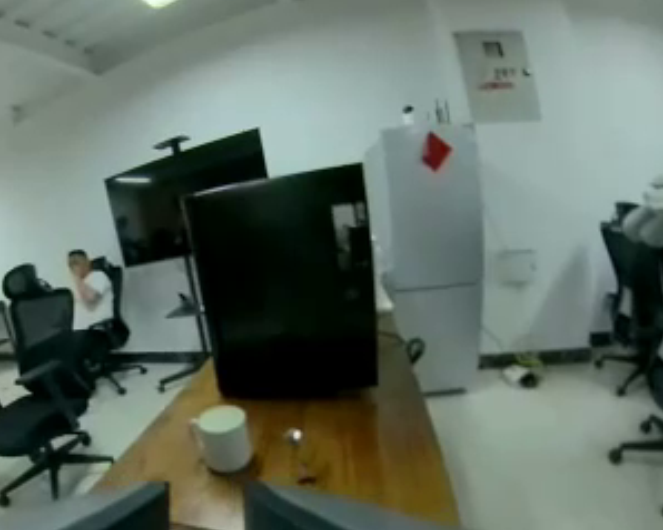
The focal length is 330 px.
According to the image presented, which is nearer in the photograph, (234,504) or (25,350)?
(234,504)

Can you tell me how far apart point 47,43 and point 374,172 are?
97.91 inches

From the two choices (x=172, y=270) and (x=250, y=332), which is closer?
(x=250, y=332)

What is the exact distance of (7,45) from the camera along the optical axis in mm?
1382

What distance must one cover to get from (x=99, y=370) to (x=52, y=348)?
130.0cm

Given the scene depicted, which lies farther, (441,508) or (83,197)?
(83,197)

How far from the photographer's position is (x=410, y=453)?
540mm

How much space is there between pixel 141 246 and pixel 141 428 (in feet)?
4.323

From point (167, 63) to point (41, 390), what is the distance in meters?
2.483

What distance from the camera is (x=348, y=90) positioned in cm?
220.2

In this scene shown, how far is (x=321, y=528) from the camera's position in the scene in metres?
0.075

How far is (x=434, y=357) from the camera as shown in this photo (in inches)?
77.37

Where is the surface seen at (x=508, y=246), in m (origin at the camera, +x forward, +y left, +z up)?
(2.208, -1.121, 0.140)

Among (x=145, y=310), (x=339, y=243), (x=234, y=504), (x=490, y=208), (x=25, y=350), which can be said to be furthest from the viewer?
(x=145, y=310)

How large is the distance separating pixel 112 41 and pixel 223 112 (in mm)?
1228

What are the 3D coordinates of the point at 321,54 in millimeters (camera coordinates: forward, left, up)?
(2186, -11, 1394)

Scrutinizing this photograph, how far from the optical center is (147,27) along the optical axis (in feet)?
7.183

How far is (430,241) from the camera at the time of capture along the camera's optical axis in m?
1.864

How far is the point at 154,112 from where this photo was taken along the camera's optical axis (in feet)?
7.467

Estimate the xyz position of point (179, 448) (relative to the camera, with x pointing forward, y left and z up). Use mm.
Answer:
(538, 277, -357)

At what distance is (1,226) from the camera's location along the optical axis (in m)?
2.416

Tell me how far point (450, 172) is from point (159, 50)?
2245 mm

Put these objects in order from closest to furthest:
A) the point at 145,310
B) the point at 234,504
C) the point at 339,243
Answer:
the point at 234,504 → the point at 339,243 → the point at 145,310
